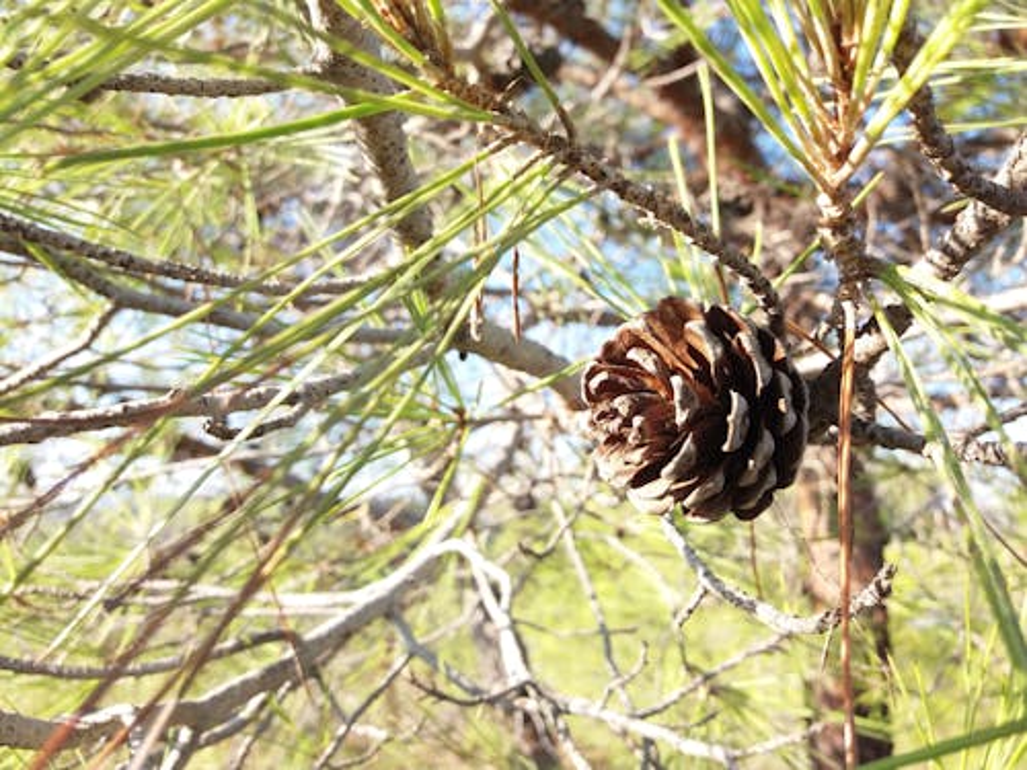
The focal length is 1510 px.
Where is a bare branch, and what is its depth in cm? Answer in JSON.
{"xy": [769, 610], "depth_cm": 47.0}
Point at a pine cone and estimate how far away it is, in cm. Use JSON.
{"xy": [697, 411], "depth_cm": 46.0}
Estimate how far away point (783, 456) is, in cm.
45.8
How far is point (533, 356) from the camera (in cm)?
58.4
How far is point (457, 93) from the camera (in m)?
0.40
